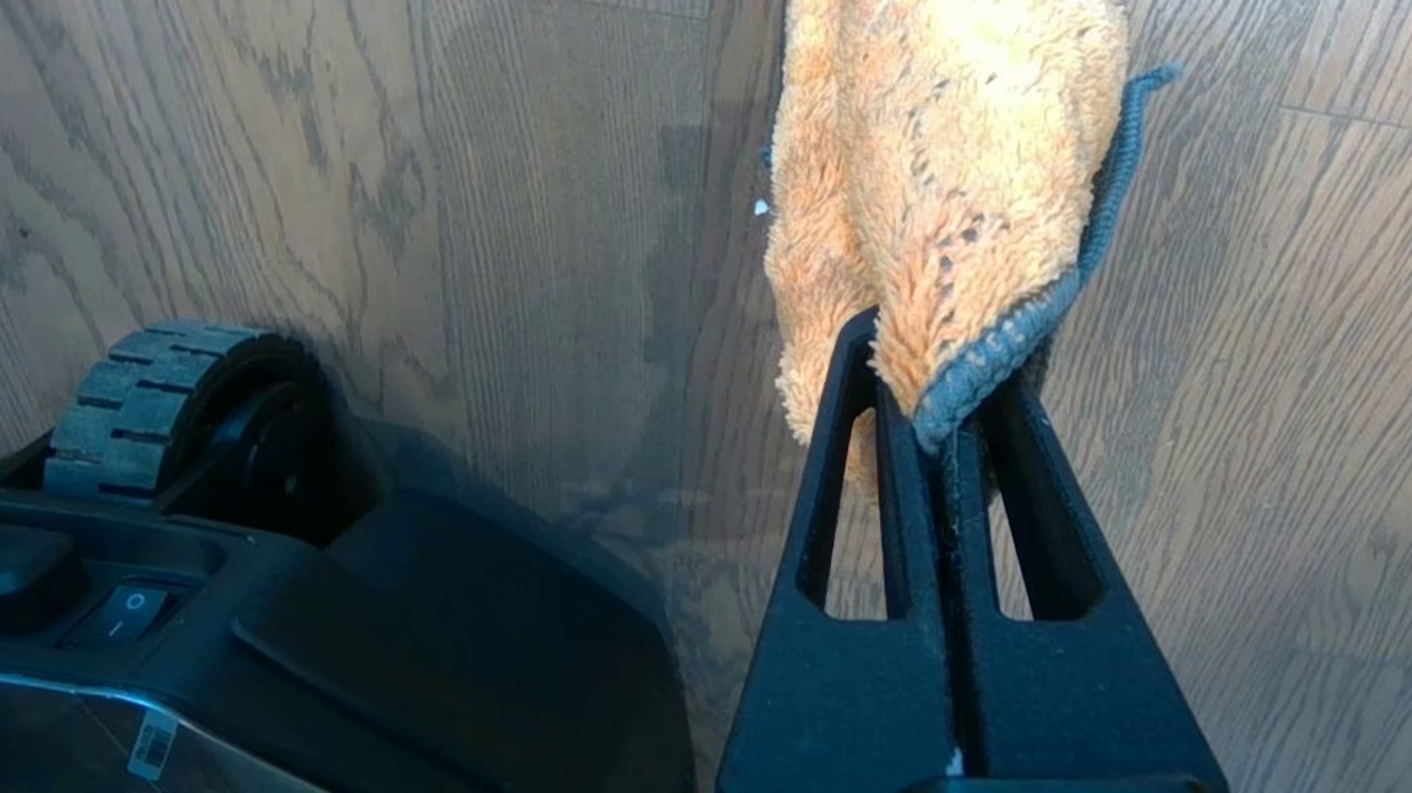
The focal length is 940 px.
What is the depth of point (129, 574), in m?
0.367
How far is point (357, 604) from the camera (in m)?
0.400
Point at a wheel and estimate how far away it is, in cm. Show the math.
Location: (181, 371)
Opposite edges: (126, 338), (198, 457)
Span in pixels = √((198 − 126)² + (457 − 338)²) = 139 px
Actual span ≈ 6.9 cm
Distance = focal length × actual span / span in pixels = 940 × 6.9 / 139 = 46.7 cm
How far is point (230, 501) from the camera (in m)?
0.475
